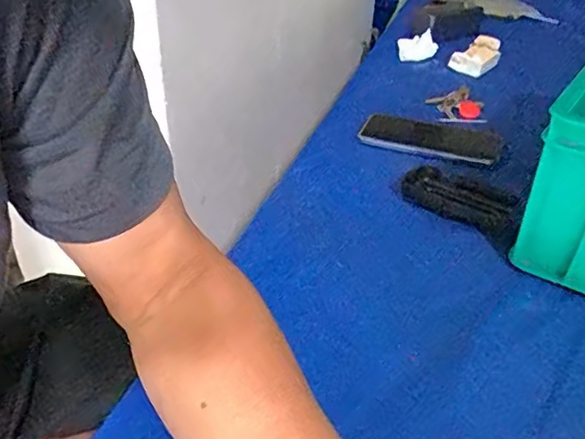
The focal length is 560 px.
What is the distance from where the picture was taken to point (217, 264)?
0.365 meters

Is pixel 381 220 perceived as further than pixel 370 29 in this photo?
No

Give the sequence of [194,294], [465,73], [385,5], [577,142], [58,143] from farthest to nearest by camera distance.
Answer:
[385,5]
[465,73]
[577,142]
[194,294]
[58,143]

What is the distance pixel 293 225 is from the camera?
2.296ft

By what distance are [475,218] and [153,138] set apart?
0.353 m

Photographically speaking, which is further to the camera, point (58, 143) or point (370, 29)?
point (370, 29)

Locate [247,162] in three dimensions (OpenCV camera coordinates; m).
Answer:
(-0.124, -0.155, 1.543)

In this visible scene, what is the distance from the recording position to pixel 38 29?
9.13 inches

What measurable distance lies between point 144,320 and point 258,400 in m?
0.096

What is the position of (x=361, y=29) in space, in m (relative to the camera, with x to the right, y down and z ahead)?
(0.233, -0.638, 1.897)

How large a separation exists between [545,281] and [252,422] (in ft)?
1.005

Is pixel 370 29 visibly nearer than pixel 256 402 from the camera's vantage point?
No

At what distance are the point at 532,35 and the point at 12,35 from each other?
118.3 cm

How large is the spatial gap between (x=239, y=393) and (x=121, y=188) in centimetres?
12.8

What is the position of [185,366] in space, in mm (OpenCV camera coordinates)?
(-62, 85, 327)

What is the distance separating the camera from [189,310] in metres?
0.344

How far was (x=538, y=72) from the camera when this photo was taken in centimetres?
119.7

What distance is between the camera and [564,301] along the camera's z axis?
474mm

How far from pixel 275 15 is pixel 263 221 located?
3.289 feet

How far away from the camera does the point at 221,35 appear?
153.3cm

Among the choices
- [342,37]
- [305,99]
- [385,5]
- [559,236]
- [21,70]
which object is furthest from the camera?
[385,5]

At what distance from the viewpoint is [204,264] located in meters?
0.362

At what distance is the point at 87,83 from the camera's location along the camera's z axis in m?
0.263
